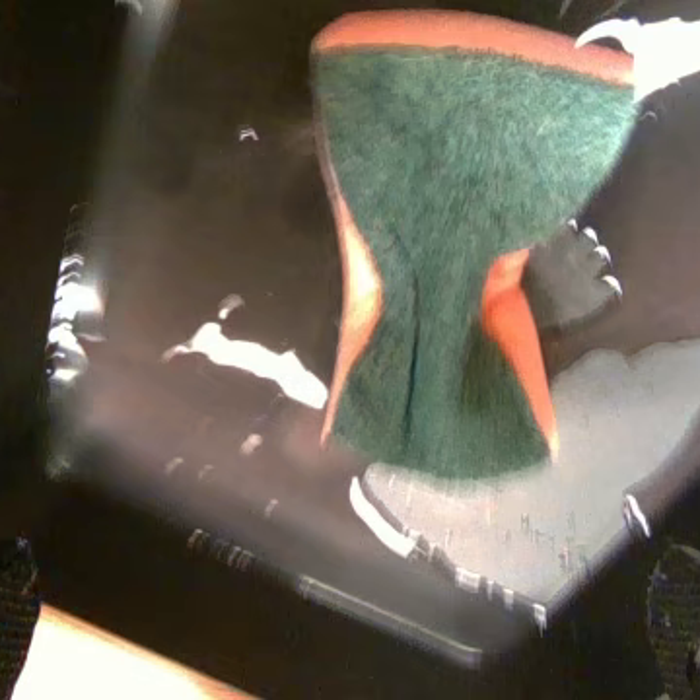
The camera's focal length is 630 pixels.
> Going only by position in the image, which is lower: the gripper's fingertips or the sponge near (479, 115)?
The gripper's fingertips.
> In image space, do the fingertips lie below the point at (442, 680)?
No.
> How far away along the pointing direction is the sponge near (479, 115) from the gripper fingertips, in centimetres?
3.6 centimetres.
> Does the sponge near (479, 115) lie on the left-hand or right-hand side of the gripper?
Right.
